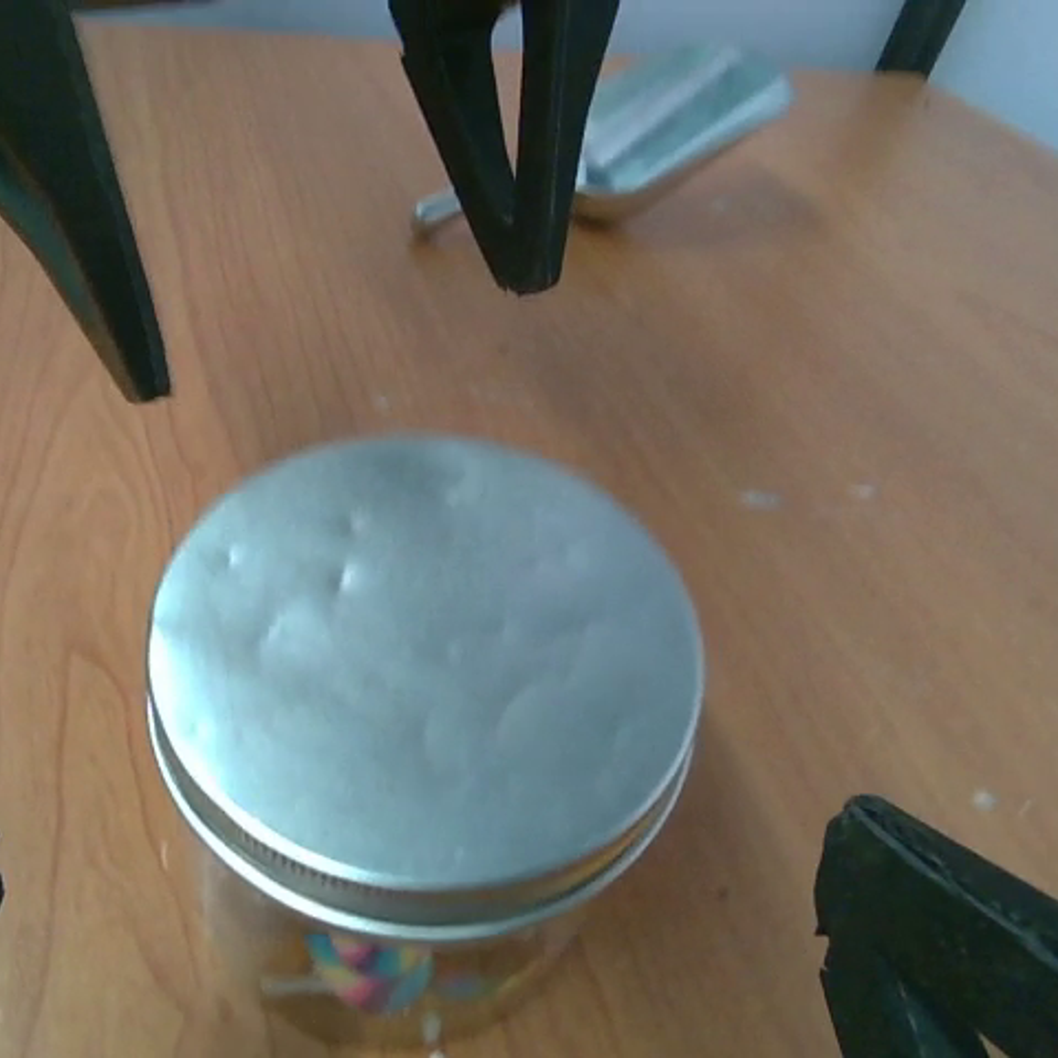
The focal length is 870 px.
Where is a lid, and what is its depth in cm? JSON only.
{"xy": [428, 673], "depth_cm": 12.2}
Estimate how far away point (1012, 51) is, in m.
0.605
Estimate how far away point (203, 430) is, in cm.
25.5
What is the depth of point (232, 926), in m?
0.142
